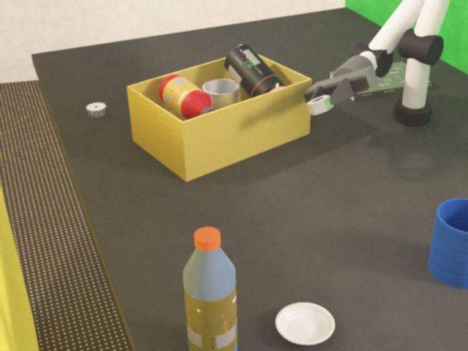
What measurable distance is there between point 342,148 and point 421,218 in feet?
0.84

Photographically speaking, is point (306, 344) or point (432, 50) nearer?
point (306, 344)

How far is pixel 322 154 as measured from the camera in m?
1.28

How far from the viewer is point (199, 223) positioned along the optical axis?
1092 mm

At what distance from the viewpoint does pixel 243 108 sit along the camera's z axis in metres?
1.21

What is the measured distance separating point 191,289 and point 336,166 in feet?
1.79

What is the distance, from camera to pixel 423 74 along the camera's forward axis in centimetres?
132.1

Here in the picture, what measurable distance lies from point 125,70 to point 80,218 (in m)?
1.18

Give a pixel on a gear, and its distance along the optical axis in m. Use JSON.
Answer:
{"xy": [96, 110], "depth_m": 1.431}

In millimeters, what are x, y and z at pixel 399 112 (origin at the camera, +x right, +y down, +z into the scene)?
(343, -129, 1366)

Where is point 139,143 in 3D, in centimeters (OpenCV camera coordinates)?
(-18.9, -6.4, 132.1)

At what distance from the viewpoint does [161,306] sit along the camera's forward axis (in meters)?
0.93

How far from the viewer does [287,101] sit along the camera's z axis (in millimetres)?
1273

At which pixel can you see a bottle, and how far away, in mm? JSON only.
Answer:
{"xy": [185, 97], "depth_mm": 1230}

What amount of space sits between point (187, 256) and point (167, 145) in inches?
10.79

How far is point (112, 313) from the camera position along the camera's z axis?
2219 mm

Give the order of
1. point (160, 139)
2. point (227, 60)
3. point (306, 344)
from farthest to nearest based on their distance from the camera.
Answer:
point (227, 60)
point (160, 139)
point (306, 344)

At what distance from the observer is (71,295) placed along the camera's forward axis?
2.30 m

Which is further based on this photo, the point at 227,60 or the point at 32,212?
the point at 32,212
